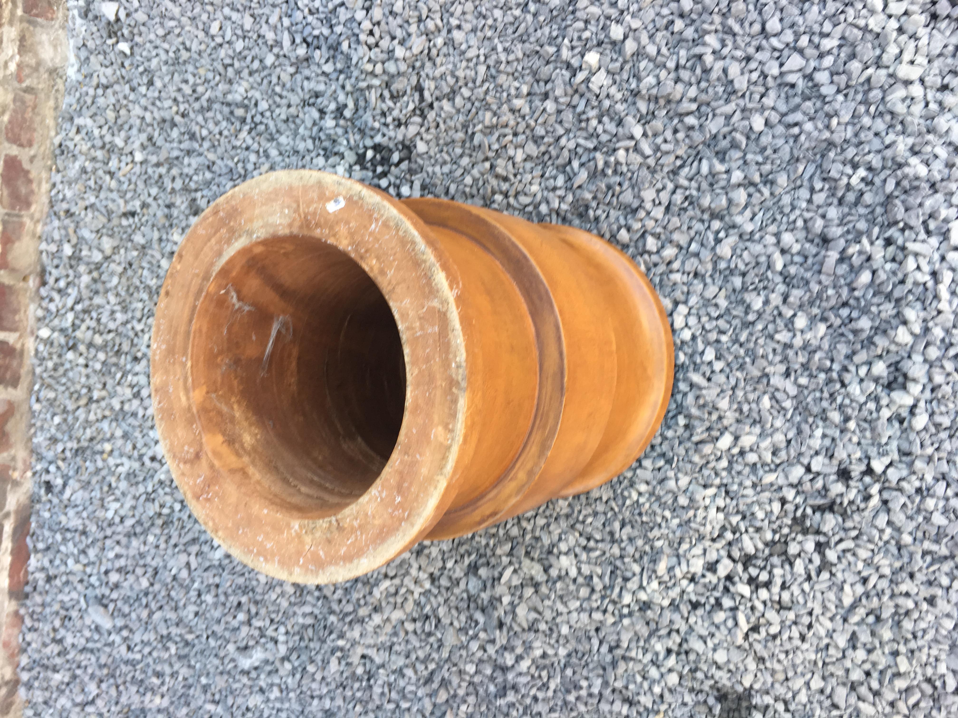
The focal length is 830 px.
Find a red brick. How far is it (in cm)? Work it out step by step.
Pixel: (19, 551)
Edge pixels: (15, 598), (25, 501)
Size in the image = √((25 - 15)² + (598 - 501)²) = 98 px
Actual size ≈ 18.3 cm
Depth = focal length × actual size / size in the image = 830 × 18.3 / 98 = 155.0 cm
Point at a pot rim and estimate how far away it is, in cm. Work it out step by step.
Pixel: (423, 356)
Edge pixels: (314, 172), (326, 580)
Size in the image = √((326 - 314)² + (580 - 172)²) = 408 px
Actual size ≈ 40.8 cm
Depth = focal length × actual size / size in the image = 830 × 40.8 / 408 = 83.0 cm
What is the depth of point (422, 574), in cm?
130.7
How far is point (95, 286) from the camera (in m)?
1.52
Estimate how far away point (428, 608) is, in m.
1.30
